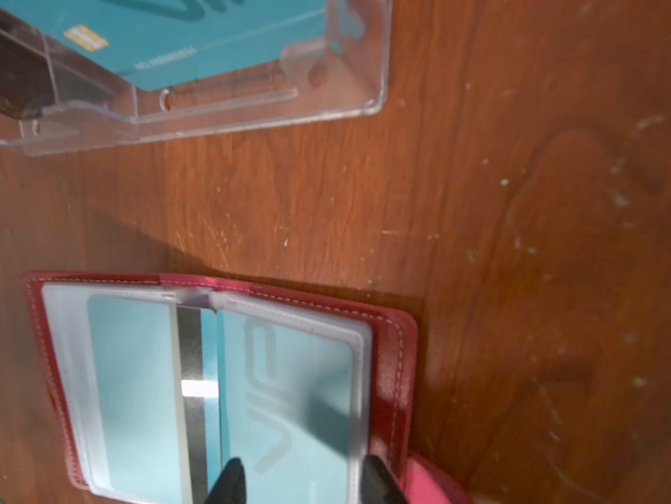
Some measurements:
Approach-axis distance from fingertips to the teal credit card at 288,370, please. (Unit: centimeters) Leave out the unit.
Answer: 2.4
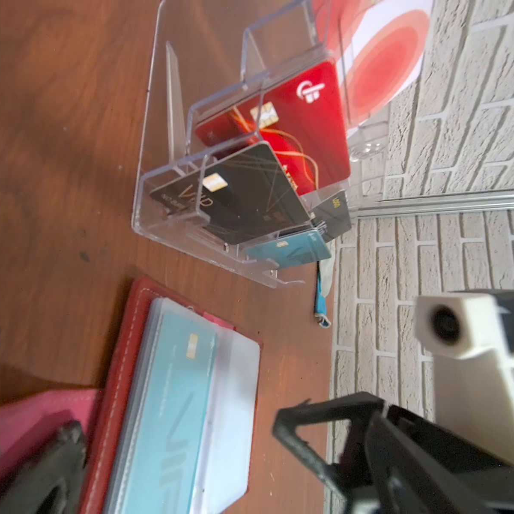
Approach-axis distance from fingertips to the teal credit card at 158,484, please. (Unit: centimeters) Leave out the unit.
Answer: 0.8
